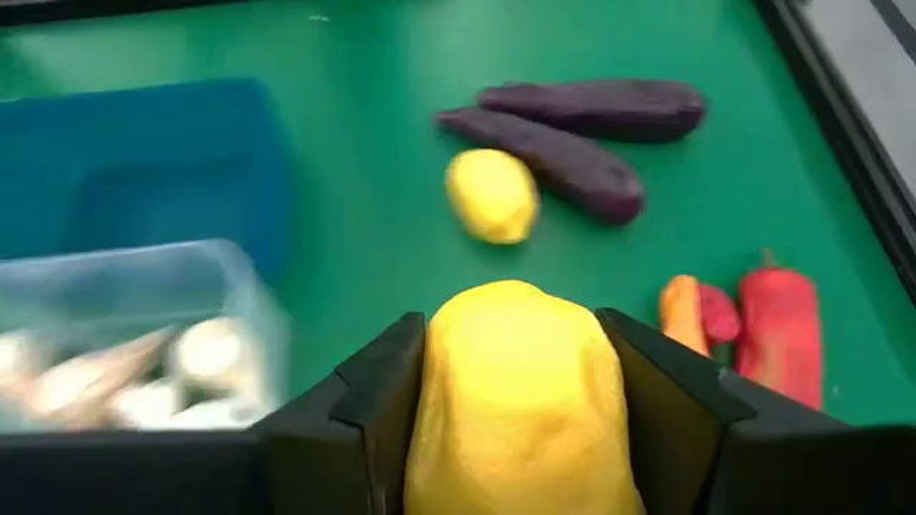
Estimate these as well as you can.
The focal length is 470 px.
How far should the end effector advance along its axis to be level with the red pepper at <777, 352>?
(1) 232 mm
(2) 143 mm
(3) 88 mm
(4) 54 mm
2
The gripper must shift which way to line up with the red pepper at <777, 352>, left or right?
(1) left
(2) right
2
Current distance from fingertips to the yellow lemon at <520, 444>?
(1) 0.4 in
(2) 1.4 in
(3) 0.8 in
2
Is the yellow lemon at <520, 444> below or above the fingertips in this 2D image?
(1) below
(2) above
1
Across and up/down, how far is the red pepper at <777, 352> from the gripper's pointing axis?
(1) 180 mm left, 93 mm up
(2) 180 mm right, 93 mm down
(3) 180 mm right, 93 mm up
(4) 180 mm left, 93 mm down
2
